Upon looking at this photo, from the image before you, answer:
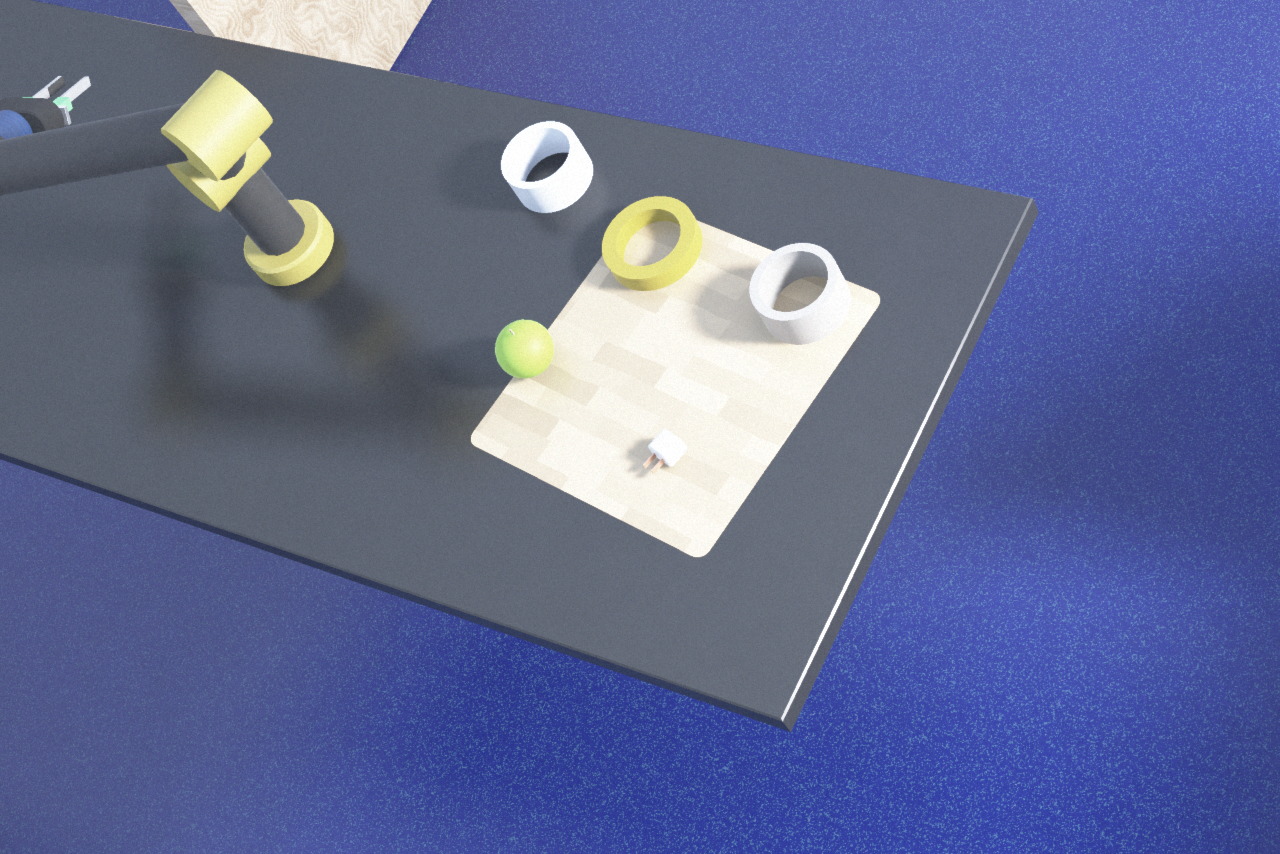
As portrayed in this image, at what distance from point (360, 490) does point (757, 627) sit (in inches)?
20.37

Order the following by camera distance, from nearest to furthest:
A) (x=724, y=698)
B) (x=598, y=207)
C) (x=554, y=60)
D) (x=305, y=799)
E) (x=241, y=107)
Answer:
(x=724, y=698) → (x=241, y=107) → (x=598, y=207) → (x=305, y=799) → (x=554, y=60)

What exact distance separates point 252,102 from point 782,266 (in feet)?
1.913

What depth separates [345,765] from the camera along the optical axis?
3.401 m

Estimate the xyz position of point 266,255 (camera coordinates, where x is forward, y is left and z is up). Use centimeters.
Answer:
(280.1, 43.9, 20.2)

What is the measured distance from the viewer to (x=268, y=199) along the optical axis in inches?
107.51

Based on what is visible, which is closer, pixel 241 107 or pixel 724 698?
pixel 724 698

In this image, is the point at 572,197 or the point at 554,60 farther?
the point at 554,60

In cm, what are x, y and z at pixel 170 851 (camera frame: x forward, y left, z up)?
(343.5, 67.7, -61.2)

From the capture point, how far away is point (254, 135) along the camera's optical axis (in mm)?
2520

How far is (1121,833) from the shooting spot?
2.934 m

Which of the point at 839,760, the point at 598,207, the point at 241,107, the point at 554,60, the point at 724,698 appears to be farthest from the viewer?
the point at 554,60

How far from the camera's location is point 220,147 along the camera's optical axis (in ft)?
8.181

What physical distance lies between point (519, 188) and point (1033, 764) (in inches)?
39.34

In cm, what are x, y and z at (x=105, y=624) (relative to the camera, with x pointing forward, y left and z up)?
(369.7, 82.9, -30.6)

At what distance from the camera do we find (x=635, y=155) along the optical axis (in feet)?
8.918

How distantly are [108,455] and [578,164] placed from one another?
64.7 cm

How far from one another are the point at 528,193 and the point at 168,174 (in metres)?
0.550

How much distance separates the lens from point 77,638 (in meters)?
3.703

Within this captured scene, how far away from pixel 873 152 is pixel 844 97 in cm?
12.7

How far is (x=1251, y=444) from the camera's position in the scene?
314.1 cm

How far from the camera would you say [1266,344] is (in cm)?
320.9

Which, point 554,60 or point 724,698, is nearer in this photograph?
point 724,698
